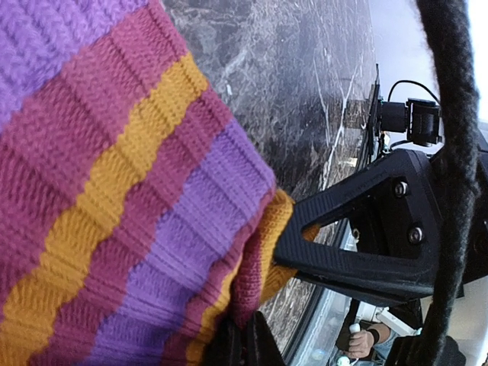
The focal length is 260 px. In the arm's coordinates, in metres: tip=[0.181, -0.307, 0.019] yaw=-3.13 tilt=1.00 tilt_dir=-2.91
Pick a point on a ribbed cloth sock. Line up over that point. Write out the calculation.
Ribbed cloth sock: at (145, 213)
Where the gripper would land: (243, 320)
Gap right in the picture ≈ -0.033 m
Gap up in the picture ≈ 0.053 m
Picture right, in the arm's axes = (cos(yaw), sin(yaw)) = (cos(-3.13), sin(-3.13)) = (-1.000, -0.012)
Picture up, in the arm's axes = (-sin(yaw), cos(yaw)) = (0.012, -1.000)
Move = gap right * picture right + gap up * picture up = -0.033 * (-1.000, -0.012) + 0.053 * (0.012, -1.000) = (0.034, -0.053) m
New position = tip + move = (0.181, -0.307) + (0.034, -0.053) = (0.215, -0.360) m
Distance to move = sqrt(0.034^2 + (-0.053)^2) = 0.063 m
Lined up before moving (within 0.02 m)? 0.063 >= 0.02, so no
